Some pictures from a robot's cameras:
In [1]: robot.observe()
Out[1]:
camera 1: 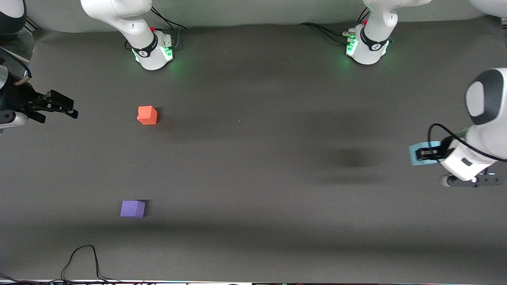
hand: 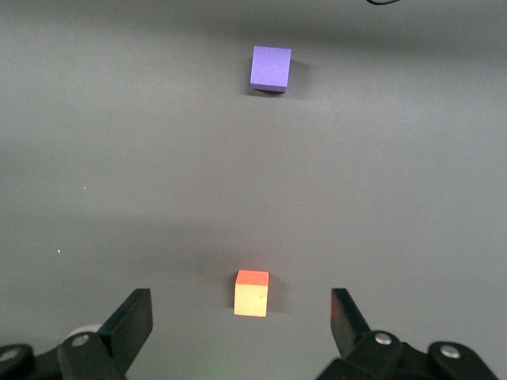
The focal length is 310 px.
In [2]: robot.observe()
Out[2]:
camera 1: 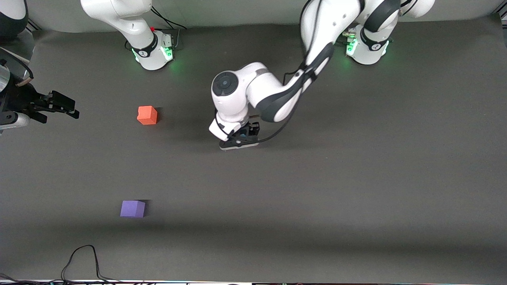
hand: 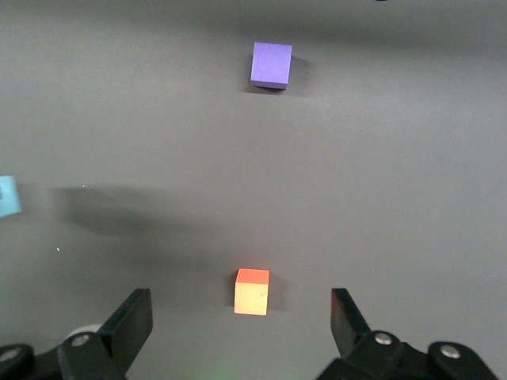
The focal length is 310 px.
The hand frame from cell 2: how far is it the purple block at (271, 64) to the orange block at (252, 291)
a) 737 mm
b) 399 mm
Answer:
b) 399 mm
